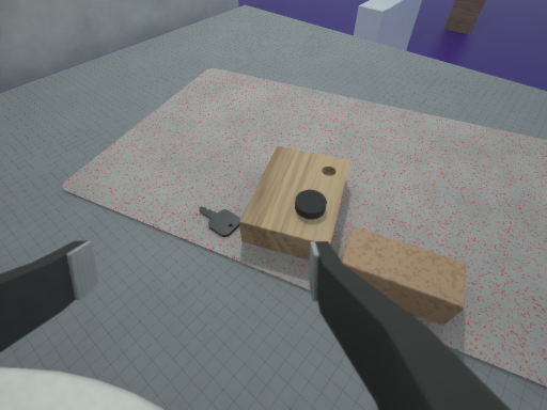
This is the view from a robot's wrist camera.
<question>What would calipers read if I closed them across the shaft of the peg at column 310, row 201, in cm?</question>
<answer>3 centimeters</answer>
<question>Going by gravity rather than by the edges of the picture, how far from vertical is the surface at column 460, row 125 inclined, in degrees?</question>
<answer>86°</answer>
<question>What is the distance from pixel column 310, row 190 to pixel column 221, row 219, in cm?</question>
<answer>9 centimeters</answer>
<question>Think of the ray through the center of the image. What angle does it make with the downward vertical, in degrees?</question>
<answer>41°</answer>
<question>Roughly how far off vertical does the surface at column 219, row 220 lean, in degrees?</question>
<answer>89°</answer>
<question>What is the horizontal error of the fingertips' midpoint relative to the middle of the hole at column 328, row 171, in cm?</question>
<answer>17 centimeters</answer>
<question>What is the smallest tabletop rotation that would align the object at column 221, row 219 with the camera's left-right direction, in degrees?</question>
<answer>36°</answer>
